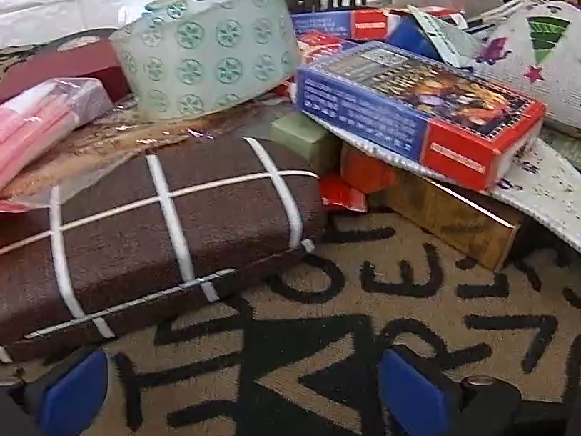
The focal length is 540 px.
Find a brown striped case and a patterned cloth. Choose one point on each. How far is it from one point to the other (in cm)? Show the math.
Brown striped case: at (195, 223), depth ≈ 15.2 cm
Patterned cloth: at (247, 397), depth ≈ 13.8 cm
Difference in the image plane ≈ 4.9 cm
Depth difference = 15.2 - 13.8 = 1.4 cm
Straight-line distance = √(difference in the image plane² + depth difference²) = √(4.9² + 1.4²) = 5.1 cm
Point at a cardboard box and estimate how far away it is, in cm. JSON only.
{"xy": [472, 223], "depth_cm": 16.3}
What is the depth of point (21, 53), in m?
0.40
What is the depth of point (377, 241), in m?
0.18
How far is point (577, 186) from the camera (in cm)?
16.1
